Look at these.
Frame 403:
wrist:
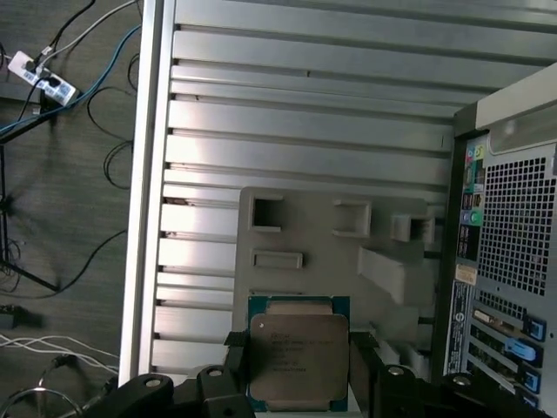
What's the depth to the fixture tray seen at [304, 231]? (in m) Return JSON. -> {"estimate_m": 0.393}
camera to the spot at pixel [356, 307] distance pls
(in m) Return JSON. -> {"estimate_m": 0.399}
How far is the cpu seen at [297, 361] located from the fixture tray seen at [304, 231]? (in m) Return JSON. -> {"estimate_m": 0.255}
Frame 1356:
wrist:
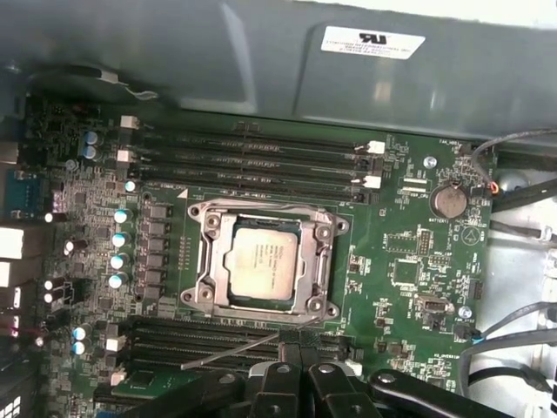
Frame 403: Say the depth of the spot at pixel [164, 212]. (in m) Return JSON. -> {"estimate_m": 0.394}
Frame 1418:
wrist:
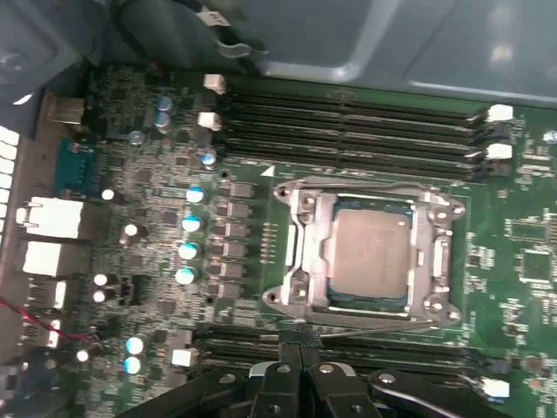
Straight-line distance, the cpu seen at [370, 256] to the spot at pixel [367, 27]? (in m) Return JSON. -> {"estimate_m": 0.108}
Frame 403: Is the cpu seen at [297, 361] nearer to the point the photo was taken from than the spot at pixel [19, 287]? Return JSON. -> {"estimate": true}
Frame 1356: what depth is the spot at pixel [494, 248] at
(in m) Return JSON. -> {"estimate_m": 0.242}
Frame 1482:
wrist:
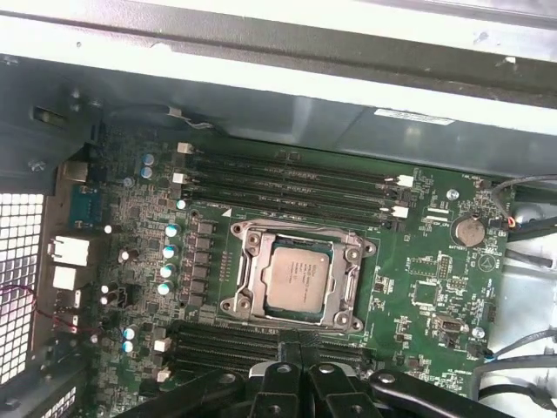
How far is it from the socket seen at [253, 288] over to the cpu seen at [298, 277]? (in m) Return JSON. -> {"estimate_m": 0.032}
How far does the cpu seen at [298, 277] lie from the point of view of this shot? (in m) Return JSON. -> {"estimate_m": 0.242}
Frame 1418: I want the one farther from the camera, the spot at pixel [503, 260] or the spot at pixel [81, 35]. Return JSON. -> {"estimate": "spot at pixel [503, 260]"}
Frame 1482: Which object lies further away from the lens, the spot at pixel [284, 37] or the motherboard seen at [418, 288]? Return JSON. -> {"estimate": "motherboard seen at [418, 288]"}
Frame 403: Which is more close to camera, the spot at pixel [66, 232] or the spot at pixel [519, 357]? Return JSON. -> {"estimate": "spot at pixel [519, 357]"}
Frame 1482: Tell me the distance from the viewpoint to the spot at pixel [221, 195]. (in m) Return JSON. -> {"estimate_m": 0.249}
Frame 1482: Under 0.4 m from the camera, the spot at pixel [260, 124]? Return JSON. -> {"estimate": true}
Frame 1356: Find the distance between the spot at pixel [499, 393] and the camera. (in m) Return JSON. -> {"estimate_m": 0.245}
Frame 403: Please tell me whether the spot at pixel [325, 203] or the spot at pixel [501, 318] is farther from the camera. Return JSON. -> {"estimate": "spot at pixel [325, 203]"}
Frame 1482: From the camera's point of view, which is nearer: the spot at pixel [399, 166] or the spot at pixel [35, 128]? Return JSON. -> {"estimate": "spot at pixel [35, 128]"}
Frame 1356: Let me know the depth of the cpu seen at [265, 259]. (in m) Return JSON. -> {"estimate_m": 0.219}
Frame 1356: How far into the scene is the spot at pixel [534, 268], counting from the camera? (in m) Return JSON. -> {"estimate_m": 0.243}
